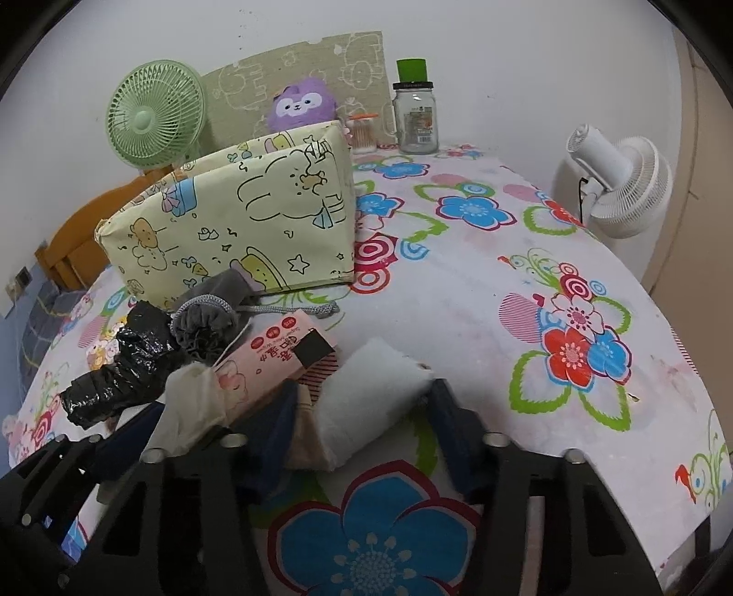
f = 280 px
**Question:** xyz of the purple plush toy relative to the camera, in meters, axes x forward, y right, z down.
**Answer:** [0.410, -0.108, -0.395]

